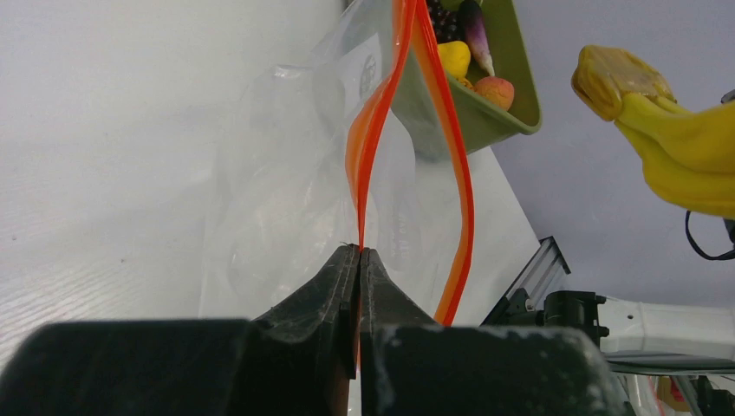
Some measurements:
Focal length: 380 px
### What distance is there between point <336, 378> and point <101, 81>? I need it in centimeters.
39.4 centimeters.

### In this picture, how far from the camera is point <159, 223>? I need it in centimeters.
34.1 centimeters.

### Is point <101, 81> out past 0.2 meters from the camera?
Yes.

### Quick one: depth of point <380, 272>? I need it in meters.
0.115 meters.

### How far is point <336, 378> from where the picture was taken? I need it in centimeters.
8.4 centimeters.

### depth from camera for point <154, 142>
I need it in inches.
14.2 inches.

